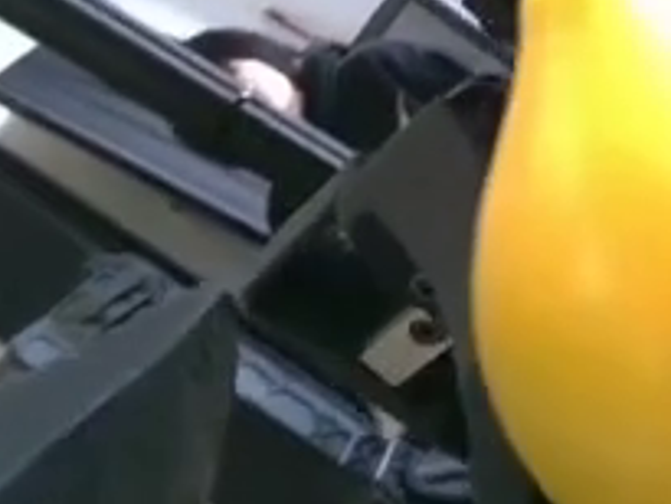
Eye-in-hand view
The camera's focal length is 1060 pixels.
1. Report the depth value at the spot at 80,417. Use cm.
Estimated at 8.0 cm.
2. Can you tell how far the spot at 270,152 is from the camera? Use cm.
64.1 cm or so.
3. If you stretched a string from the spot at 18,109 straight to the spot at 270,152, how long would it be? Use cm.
Around 220.1 cm.
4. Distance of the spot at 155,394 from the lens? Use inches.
3.6 in from the camera.
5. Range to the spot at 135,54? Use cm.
Around 62.6 cm.
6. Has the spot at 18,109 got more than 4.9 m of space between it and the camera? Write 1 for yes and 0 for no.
0
